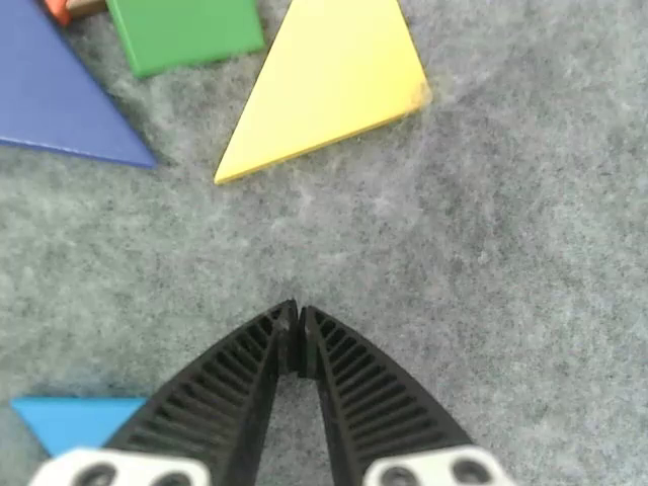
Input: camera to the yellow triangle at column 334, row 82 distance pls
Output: Maybe 0.135 meters.
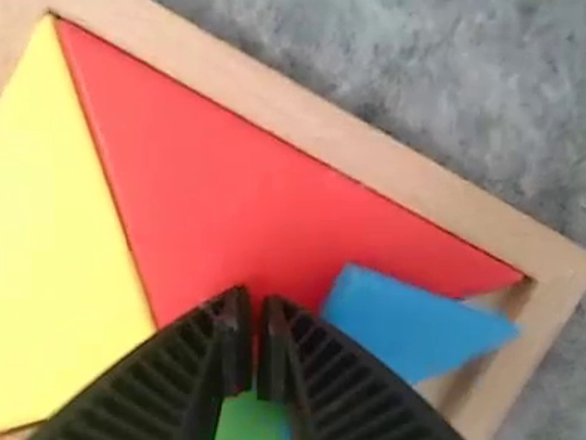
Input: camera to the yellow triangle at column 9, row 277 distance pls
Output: Maybe 0.127 meters.
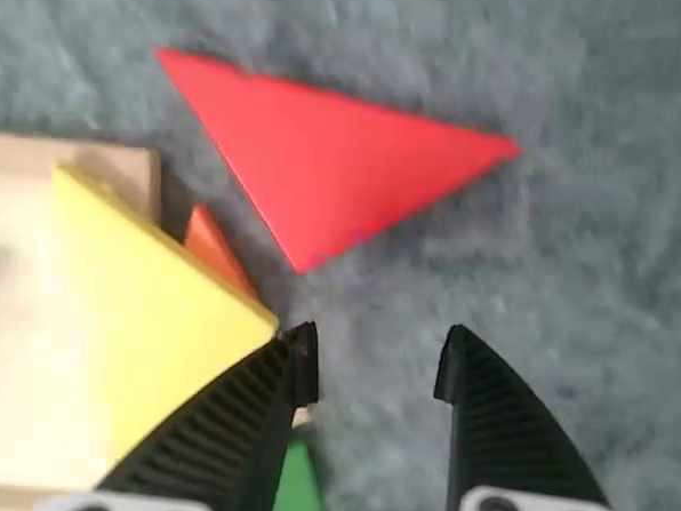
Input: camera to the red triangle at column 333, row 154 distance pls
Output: Maybe 0.137 meters.
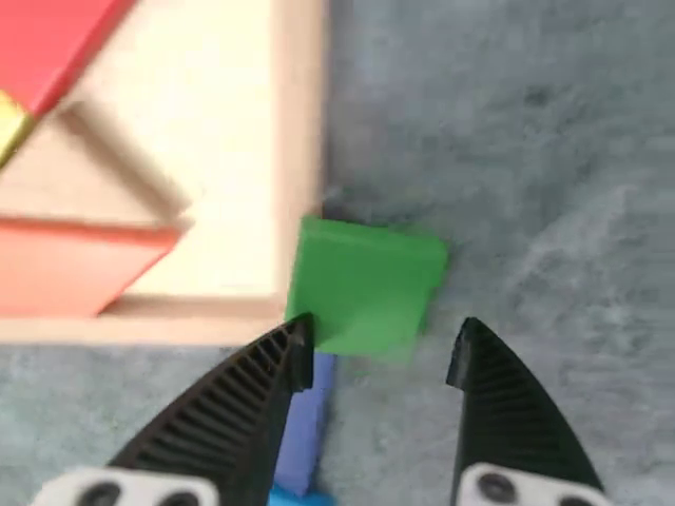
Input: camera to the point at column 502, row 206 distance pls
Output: Maybe 0.121 meters.
